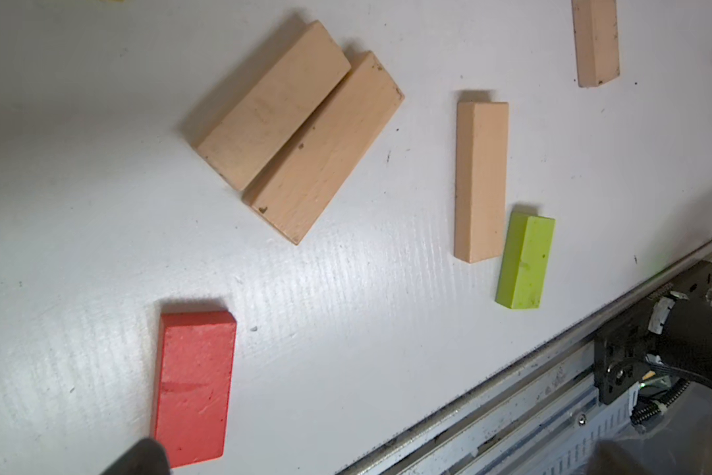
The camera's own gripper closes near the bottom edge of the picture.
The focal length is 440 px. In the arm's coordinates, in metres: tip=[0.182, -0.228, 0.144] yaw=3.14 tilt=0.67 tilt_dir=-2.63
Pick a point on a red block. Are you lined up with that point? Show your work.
Red block: at (198, 336)
Going straight down, the gripper lands at: (217, 294)
Gap right in the image: about -0.011 m
Gap up in the image: about -0.012 m
Image right, in the arm's axes = (cos(yaw), sin(yaw)) = (cos(3.14), sin(3.14)) = (-1.000, 0.002)
Image up, in the arm's axes = (-sin(yaw), cos(yaw)) = (-0.002, -1.000)
Move = gap right * image right + gap up * image up = -0.011 * (-1.000, 0.002) + (-0.012) * (-0.002, -1.000) = (0.011, 0.012) m
Target = tip + move = (0.182, -0.228) + (0.011, 0.012) = (0.193, -0.216) m
Distance to move = sqrt(0.011^2 + 0.012^2) = 0.016 m
Lined up (within 0.02 m)? 0.016 < 0.02, so yes
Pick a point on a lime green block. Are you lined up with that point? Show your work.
Lime green block: at (527, 245)
Going straight down, the gripper lands at: (217, 294)
Gap right in the image: about 0.193 m
Gap up in the image: about -0.002 m
Image right, in the arm's axes = (cos(yaw), sin(yaw)) = (cos(3.14), sin(3.14)) = (-1.000, 0.002)
Image up, in the arm's axes = (-sin(yaw), cos(yaw)) = (-0.002, -1.000)
Move = gap right * image right + gap up * image up = 0.193 * (-1.000, 0.002) + (-0.002) * (-0.002, -1.000) = (-0.193, 0.002) m
Target = tip + move = (0.182, -0.228) + (-0.193, 0.002) = (-0.011, -0.226) m
Distance to move = sqrt((-0.193)^2 + 0.002^2) = 0.193 m
Lined up (within 0.02 m)? 0.193 >= 0.02, so no
